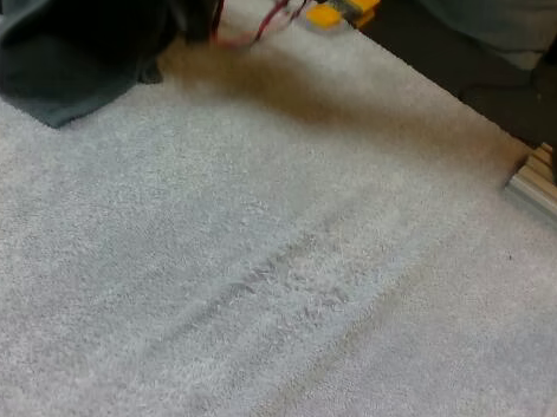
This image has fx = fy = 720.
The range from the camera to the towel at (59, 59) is 497 millimetres.
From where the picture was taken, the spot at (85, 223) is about 417 millimetres away.
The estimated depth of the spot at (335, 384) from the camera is 396 millimetres.
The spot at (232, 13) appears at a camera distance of 604 millimetres.
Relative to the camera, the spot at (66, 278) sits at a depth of 391 millimetres.
